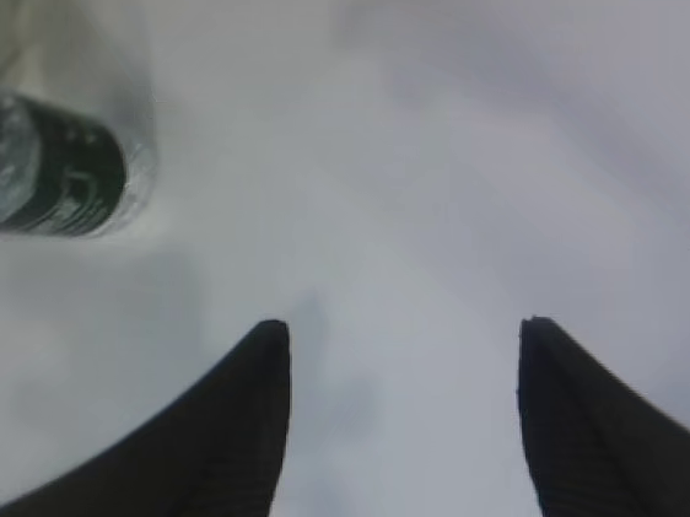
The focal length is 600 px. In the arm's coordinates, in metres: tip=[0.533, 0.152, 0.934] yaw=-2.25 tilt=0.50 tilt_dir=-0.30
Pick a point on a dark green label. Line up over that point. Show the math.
Dark green label: pixel (80, 182)
Where the gripper would land: (467, 303)
Offset right in the image ≈ -0.157 m
Offset up in the image ≈ 0.051 m
Image right, in the arm's axes = (cos(yaw), sin(yaw)) = (cos(-2.25), sin(-2.25)) = (-0.628, -0.778)
Image up, in the arm's axes = (-sin(yaw), cos(yaw)) = (0.778, -0.628)
Move = offset right × image right + offset up × image up = -0.157 × (-0.628, -0.778) + 0.051 × (0.778, -0.628) = (0.138, 0.090) m
New position = tip + move = (0.533, 0.152) + (0.138, 0.090) = (0.671, 0.242) m
Length of the move = √(0.138² + 0.090²) = 0.165 m
Lined up already (within 0.02 m)? 0.165 ≥ 0.02, so no
